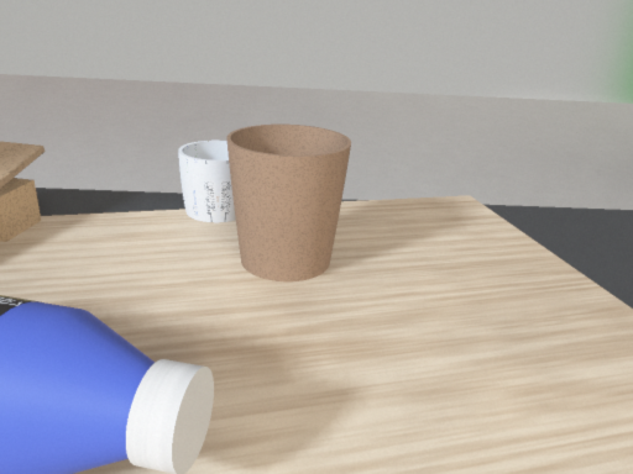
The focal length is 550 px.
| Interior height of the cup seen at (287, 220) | 63 millimetres |
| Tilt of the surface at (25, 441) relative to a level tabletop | 80 degrees |
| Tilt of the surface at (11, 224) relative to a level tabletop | 90 degrees |
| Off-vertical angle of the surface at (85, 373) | 56 degrees |
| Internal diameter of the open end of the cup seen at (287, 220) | 59 millimetres |
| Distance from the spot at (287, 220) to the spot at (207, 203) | 95 millimetres |
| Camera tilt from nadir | 65 degrees |
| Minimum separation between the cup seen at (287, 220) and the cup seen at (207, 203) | 31 millimetres |
